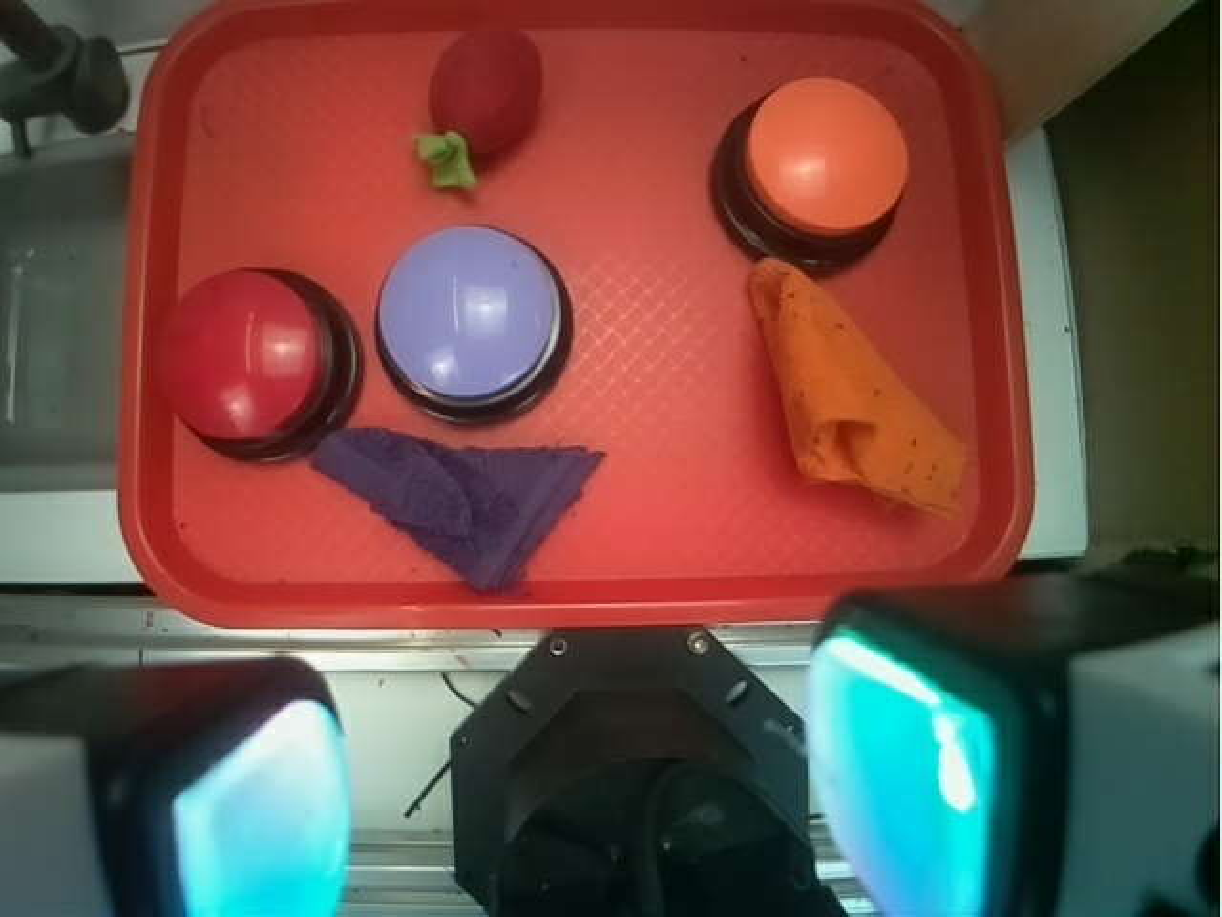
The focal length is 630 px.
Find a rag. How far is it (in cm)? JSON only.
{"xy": [848, 405], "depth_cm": 22.7}
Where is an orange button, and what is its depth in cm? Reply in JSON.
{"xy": [821, 163], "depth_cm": 26.3}
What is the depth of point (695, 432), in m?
0.293
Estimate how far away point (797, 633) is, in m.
0.291
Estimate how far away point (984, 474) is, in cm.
29.0
